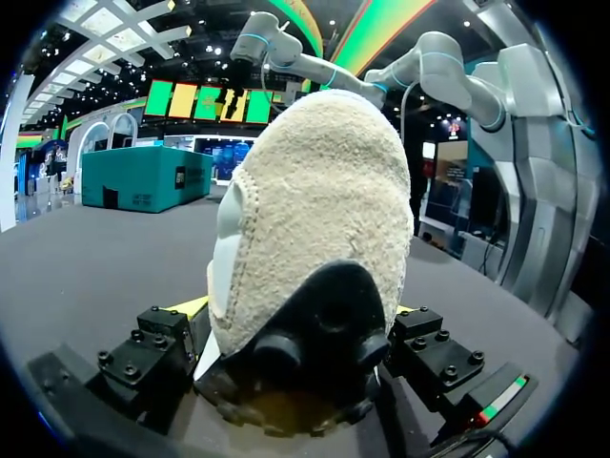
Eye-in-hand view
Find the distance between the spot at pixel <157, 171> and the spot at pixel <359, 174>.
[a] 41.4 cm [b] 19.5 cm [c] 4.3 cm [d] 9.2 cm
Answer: [a] 41.4 cm
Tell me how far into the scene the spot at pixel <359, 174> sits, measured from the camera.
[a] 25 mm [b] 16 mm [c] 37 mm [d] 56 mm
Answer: [d] 56 mm
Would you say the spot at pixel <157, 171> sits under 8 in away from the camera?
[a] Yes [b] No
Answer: [b] No
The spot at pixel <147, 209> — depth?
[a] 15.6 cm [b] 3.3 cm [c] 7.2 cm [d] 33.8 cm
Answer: [d] 33.8 cm
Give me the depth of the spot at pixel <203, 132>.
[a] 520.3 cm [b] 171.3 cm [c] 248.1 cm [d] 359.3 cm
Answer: [a] 520.3 cm
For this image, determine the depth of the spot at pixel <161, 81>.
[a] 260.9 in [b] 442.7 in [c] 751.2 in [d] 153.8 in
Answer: [d] 153.8 in
